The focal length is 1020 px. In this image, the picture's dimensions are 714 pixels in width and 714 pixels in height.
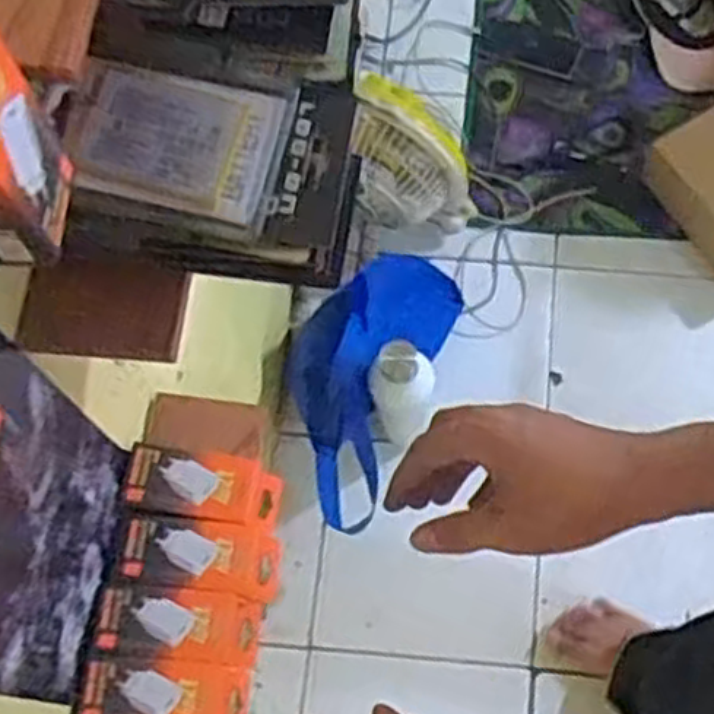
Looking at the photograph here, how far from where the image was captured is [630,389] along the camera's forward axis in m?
1.475

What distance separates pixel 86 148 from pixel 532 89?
4.092 feet

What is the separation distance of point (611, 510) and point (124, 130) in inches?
13.48

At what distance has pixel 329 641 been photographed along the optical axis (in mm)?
1356

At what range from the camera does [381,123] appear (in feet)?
4.608

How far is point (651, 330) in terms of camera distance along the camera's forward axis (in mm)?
1496

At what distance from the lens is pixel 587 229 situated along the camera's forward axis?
1.574 meters

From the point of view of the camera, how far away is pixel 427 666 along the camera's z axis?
1335 millimetres

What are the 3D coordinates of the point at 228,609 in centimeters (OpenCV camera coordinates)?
(-10.2, 20.1, 81.2)

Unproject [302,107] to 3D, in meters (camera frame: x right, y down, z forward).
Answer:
(-0.031, -0.144, 0.608)

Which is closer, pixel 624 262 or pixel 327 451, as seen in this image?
pixel 327 451

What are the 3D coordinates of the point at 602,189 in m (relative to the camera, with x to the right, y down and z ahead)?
(0.386, -0.264, 1.608)

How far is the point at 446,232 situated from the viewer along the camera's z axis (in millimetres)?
1570

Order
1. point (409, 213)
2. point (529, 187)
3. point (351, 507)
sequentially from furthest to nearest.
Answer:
point (529, 187), point (409, 213), point (351, 507)

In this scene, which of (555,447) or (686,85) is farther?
(686,85)

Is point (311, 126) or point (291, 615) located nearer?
point (311, 126)

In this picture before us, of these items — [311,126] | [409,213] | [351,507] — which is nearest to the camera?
[311,126]

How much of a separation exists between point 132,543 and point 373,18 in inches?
46.87

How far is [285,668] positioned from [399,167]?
69.5cm

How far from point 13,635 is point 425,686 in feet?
2.502

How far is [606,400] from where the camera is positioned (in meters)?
1.465

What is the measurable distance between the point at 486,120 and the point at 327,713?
955 mm

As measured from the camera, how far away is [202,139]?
1.943ft
